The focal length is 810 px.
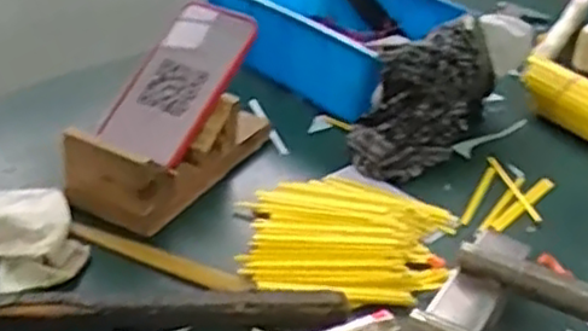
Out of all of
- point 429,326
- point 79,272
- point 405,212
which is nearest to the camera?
point 429,326

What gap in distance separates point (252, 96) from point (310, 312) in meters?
0.344

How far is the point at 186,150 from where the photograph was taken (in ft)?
2.165

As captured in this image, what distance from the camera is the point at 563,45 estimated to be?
1.019 m

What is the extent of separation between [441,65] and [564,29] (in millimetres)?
364

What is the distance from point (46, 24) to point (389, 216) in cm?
109.4

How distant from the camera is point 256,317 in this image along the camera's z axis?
1.746ft

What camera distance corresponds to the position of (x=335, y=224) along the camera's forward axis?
623 mm

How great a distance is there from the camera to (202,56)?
69.3 centimetres

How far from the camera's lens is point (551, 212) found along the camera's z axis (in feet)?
2.321

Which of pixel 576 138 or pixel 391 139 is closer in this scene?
pixel 391 139

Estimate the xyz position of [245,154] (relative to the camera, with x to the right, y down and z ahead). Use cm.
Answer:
(-4.3, -1.0, 72.3)

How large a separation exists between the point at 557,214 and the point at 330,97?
0.255m

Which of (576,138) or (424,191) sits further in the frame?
(576,138)

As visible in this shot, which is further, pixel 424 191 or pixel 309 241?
pixel 424 191

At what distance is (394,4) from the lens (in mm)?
922

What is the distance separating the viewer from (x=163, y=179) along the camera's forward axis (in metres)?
0.608

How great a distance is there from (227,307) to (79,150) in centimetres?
17.9

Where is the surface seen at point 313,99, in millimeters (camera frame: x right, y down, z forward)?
(20, -69, 847)

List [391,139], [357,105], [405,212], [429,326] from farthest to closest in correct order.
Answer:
1. [357,105]
2. [391,139]
3. [405,212]
4. [429,326]

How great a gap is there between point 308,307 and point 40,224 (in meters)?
0.199

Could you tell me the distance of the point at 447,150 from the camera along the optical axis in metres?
0.762

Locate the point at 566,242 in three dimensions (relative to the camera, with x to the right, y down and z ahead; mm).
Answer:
(225, 63, 669)
